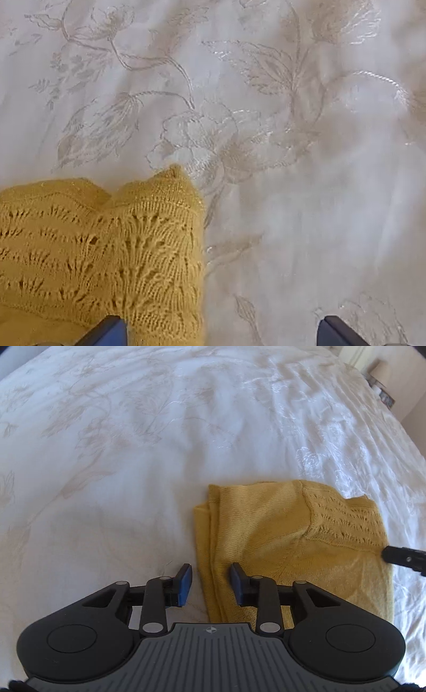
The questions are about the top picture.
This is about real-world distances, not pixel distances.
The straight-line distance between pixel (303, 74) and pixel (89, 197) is 0.14 metres.
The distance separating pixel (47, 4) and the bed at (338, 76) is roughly 0.27 metres.
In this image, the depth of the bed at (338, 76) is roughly 0.26 metres.
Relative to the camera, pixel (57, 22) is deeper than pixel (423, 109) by 0.12 metres.
